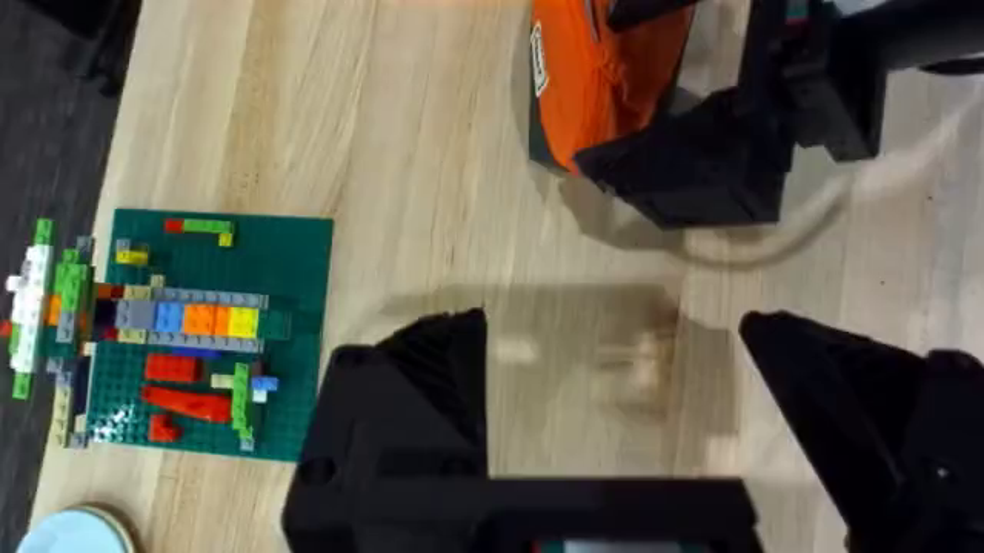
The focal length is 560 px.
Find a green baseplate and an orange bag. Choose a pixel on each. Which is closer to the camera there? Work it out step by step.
Green baseplate: at (274, 260), depth ≈ 37.7 cm
Orange bag: at (603, 69), depth ≈ 27.9 cm
Comparison: 27.9 < 37.7
Answer: orange bag
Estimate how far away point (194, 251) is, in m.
0.384
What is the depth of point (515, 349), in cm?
35.5
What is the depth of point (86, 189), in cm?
138.2
